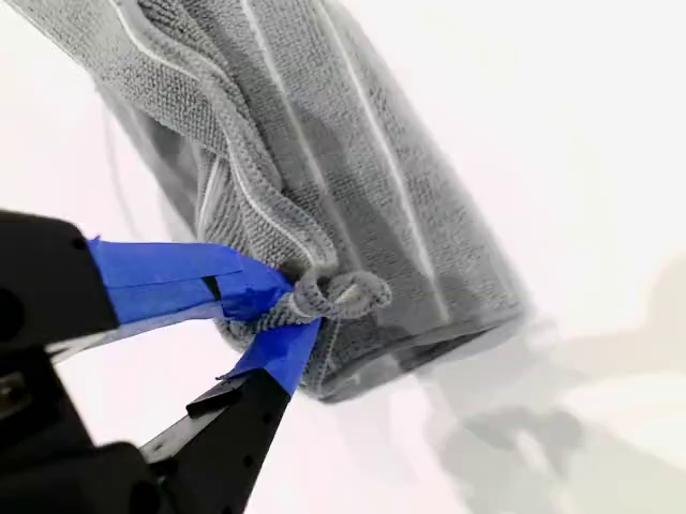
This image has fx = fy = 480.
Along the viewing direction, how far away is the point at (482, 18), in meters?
The depth of the point at (482, 18) is 0.175 meters.

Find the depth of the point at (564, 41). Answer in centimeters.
From where the picture was taken, the point at (564, 41) is about 16.4 centimeters away.

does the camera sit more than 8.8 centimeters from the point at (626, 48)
Yes

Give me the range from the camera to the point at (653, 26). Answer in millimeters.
Looking through the camera, the point at (653, 26) is about 153 millimeters away.

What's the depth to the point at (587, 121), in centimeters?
Along the camera's viewing axis, the point at (587, 121) is 16.7 centimeters out.

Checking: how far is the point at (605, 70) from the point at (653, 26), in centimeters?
Taking depth into account, the point at (605, 70) and the point at (653, 26) are 1.8 centimeters apart.

